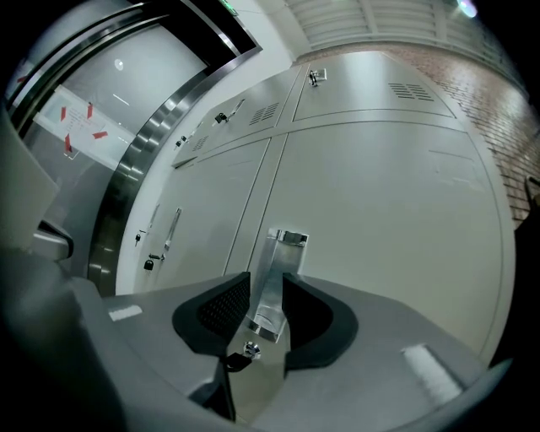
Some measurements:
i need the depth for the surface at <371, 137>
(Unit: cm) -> about 10.8 cm
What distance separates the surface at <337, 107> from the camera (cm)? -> about 14.9 cm
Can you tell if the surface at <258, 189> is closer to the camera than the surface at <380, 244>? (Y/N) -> N
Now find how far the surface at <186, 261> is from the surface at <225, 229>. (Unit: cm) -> about 10.6 cm
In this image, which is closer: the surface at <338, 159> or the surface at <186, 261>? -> the surface at <338, 159>
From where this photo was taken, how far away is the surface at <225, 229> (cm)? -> about 16.7 cm
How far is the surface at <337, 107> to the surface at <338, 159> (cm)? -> about 11.2 cm
